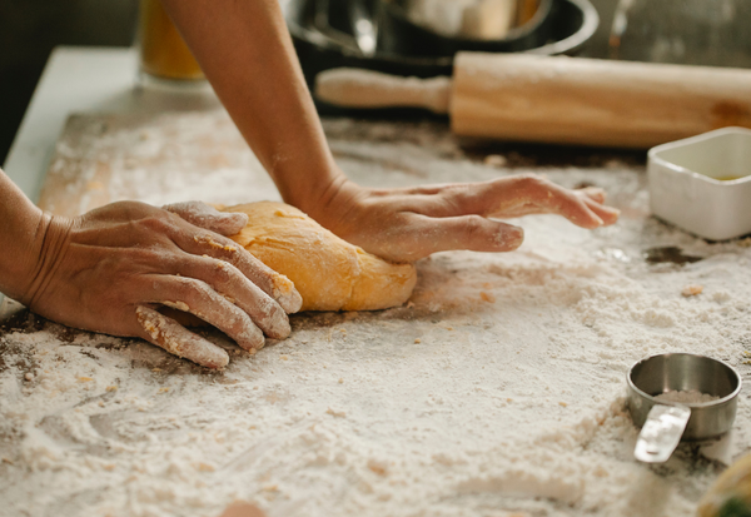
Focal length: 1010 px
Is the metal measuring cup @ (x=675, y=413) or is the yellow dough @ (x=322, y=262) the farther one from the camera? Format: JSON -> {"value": "yellow dough"}
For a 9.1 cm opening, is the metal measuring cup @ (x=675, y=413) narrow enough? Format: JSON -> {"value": true}
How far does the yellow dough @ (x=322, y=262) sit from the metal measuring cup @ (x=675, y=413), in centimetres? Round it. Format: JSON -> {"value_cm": 25}
